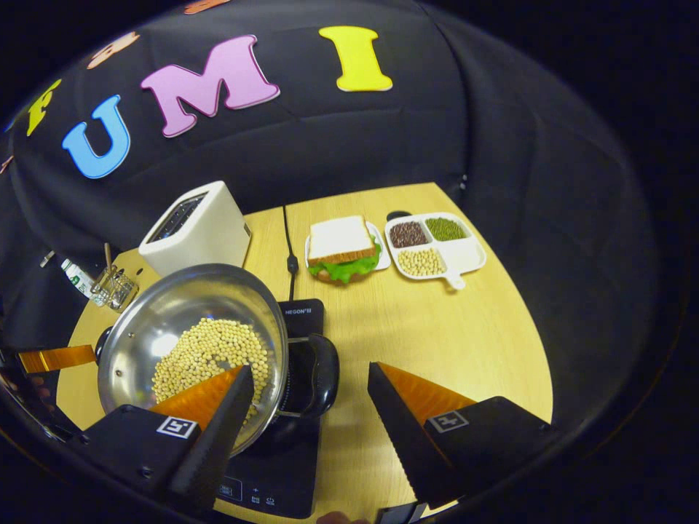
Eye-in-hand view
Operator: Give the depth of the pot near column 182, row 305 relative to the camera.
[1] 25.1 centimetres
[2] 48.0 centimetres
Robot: [1]
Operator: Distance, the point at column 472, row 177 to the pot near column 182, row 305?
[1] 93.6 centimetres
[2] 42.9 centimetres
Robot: [1]
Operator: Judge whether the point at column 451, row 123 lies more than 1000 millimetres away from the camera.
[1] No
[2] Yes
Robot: [1]
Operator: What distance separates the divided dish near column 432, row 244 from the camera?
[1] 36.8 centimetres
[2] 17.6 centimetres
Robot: [1]
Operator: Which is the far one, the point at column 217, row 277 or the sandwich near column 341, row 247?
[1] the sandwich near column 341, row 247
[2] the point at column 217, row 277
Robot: [1]
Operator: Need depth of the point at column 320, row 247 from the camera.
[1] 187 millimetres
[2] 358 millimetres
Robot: [2]
